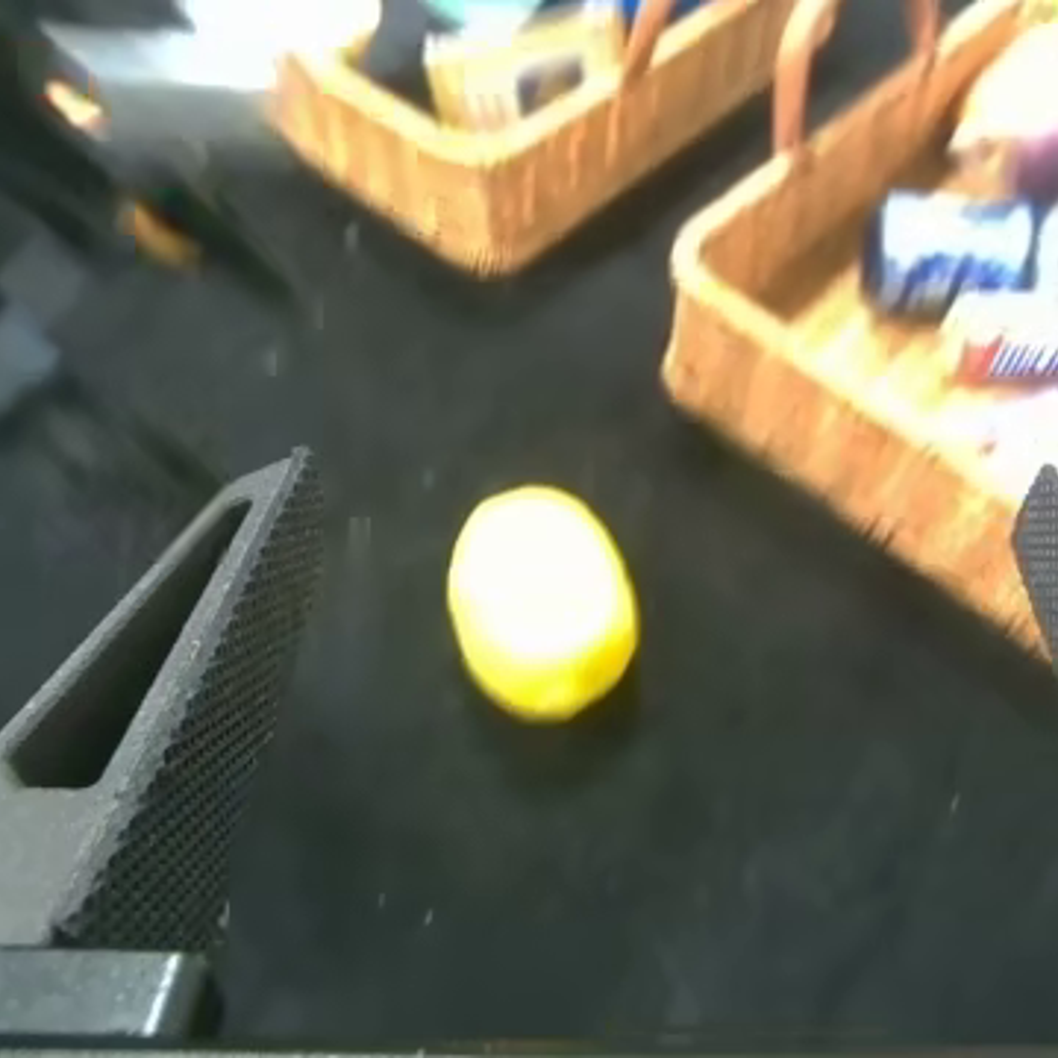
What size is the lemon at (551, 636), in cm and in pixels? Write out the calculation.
True span ≈ 8.2 cm
Opposite edges: (504, 496), (577, 713)
Span in the image = sqrt((577 - 504)^2 + (713 - 496)^2) = 229 px
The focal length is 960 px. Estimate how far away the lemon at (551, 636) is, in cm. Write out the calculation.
Depth = focal length * true span / span in the image = 960 * 8.2 / 229 = 34.4 cm
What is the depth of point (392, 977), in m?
0.303
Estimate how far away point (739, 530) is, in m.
0.393
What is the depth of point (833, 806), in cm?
33.2
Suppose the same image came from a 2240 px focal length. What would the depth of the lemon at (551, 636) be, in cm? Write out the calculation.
Depth = focal length * true span / span in the image = 2240 * 8.2 / 229 = 80.2 cm
